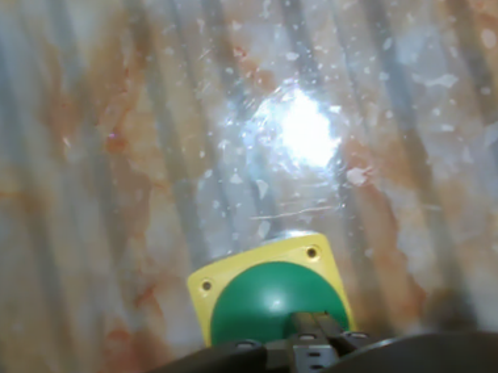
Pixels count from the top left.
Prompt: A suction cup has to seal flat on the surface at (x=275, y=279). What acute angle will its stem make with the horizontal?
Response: 56 deg.

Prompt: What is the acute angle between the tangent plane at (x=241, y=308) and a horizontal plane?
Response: 28 deg.

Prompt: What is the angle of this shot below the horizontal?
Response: 86 deg.

